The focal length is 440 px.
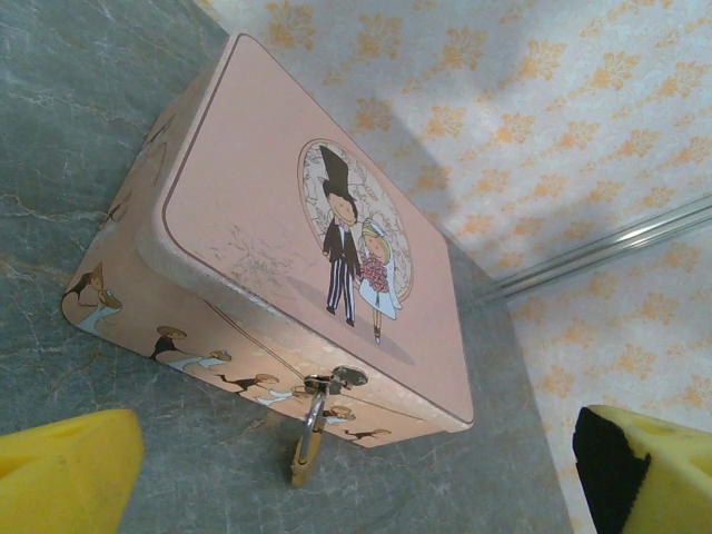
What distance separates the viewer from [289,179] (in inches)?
9.20

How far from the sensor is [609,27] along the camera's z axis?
468mm

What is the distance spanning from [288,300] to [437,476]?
0.28 m

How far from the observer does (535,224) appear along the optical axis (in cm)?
73.8

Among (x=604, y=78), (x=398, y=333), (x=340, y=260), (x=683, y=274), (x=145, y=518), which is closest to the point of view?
(x=145, y=518)

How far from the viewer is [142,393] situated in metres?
0.21

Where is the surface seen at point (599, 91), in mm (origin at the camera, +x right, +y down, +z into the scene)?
(306, -217, 534)

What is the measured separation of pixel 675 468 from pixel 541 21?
0.51 metres

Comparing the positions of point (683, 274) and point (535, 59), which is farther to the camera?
point (683, 274)

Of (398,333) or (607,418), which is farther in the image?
(398,333)

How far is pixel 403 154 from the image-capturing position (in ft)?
1.94

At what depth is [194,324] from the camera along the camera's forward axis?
193mm

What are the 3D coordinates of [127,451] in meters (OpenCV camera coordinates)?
(-0.046, 0.038, 0.090)

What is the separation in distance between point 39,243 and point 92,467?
0.540ft

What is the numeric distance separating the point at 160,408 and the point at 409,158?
1.558 feet

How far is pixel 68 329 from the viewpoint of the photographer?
19.8 centimetres

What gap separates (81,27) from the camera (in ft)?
0.90

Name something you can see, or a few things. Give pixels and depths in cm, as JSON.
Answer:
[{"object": "tiny brass padlock", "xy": [306, 446], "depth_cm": 23.9}]
